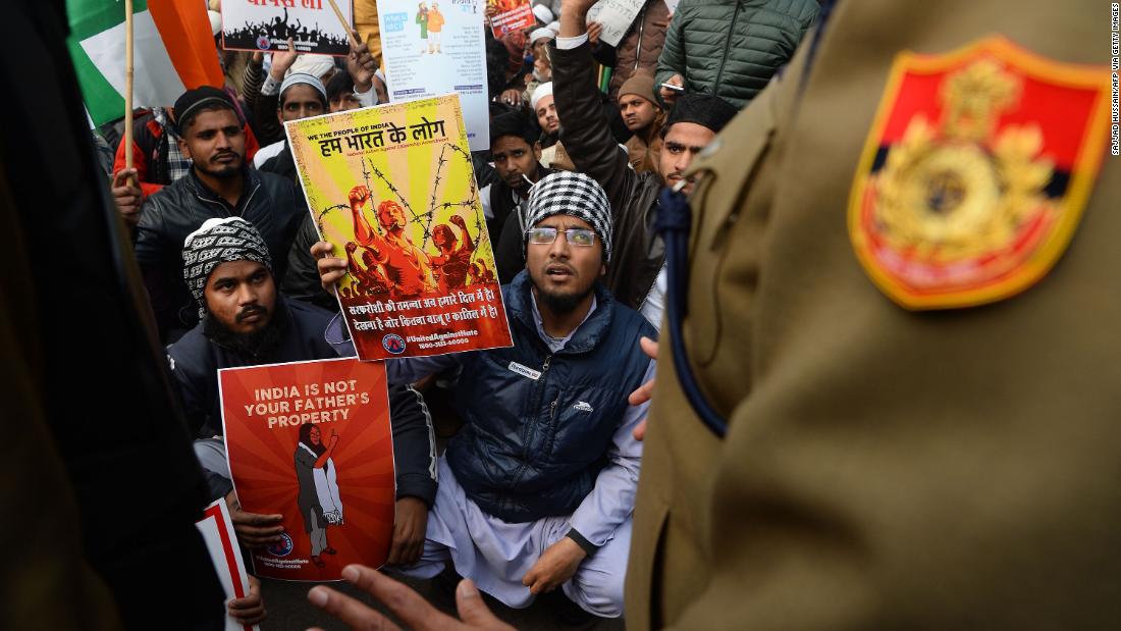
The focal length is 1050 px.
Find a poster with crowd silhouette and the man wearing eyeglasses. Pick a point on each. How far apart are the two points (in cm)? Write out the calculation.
Poster with crowd silhouette: at (404, 226), depth: about 178.8 cm
Man wearing eyeglasses: at (541, 420), depth: about 199.6 cm
Difference in the image plane: about 42.0 cm
Depth difference = 199.6 - 178.8 = 20.8 cm
Distance = sqrt(difference in the image plane^2 + depth difference^2) = sqrt(42.0^2 + 20.8^2) = 46.9 cm
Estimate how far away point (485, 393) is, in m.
2.032
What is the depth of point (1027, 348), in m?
0.800
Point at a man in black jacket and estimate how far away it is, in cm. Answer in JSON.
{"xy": [279, 338], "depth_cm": 210.5}
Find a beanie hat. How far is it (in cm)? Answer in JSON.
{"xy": [572, 204], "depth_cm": 209.2}
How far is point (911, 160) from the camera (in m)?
0.817
